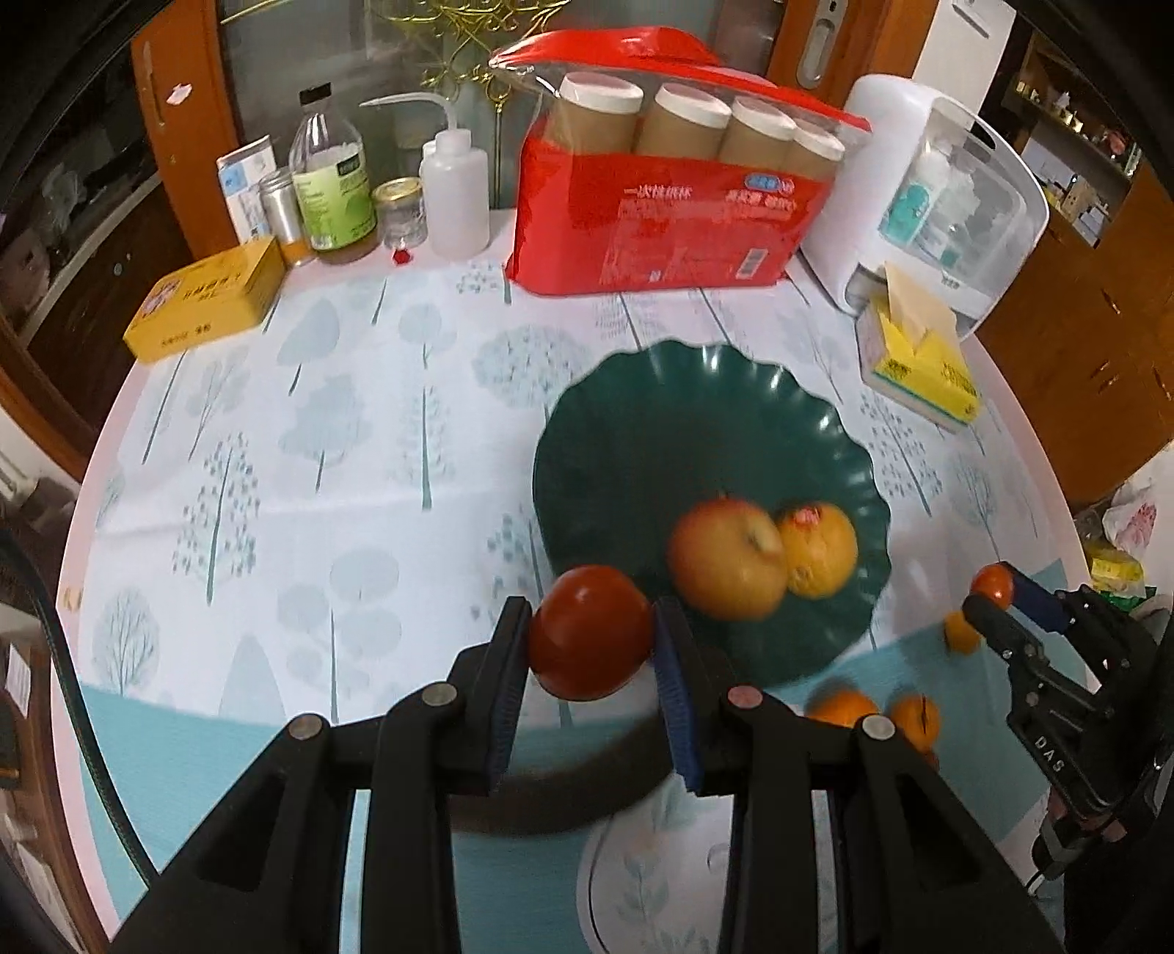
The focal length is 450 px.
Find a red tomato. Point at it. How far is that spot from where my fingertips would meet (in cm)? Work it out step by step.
Where the fingertips would meet: pixel (583, 615), depth ~ 13.1 cm
Red tomato: pixel (593, 624), depth ~ 10.2 cm
Ahead = object depth - fingertip depth = 10.2 - 13.1 = -2.9 cm
Right of the fingertips ~ 0.2 cm
Down from the fingertips ~ -0.5 cm
Straight-line distance = sqrt(ahead**2 + right**2 + down**2) = sqrt((-2.9)**2 + 0.2**2 + (-0.5)**2) = 2.9 cm
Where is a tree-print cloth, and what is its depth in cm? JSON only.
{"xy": [307, 508], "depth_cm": 25.0}
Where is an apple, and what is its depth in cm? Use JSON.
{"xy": [727, 561], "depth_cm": 19.9}
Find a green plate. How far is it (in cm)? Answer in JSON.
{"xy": [670, 425], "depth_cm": 30.0}
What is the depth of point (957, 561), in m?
0.284
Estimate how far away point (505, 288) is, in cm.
36.2
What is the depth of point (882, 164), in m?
0.259
